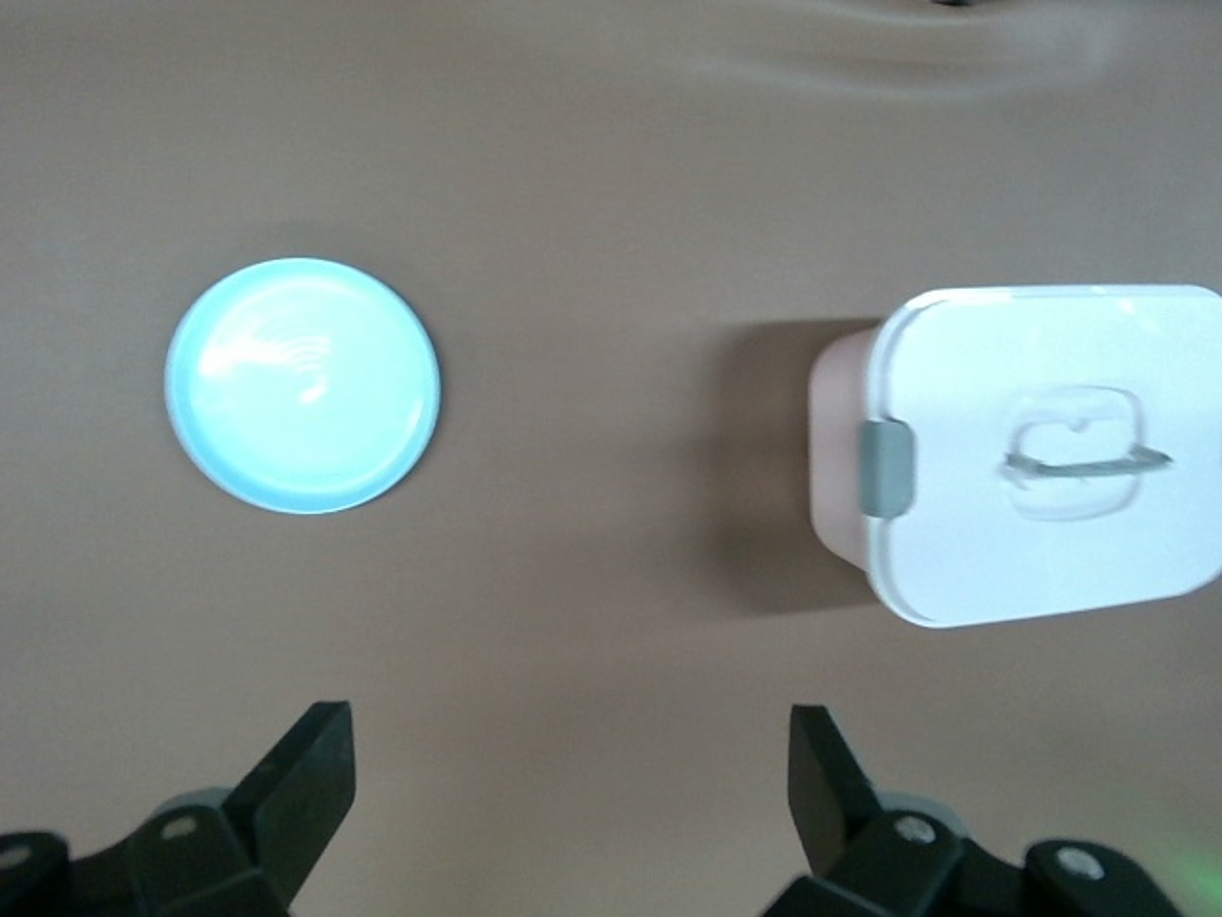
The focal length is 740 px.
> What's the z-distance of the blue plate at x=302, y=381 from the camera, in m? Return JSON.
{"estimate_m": 0.549}
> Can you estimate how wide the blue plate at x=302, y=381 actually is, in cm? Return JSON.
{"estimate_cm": 19.0}
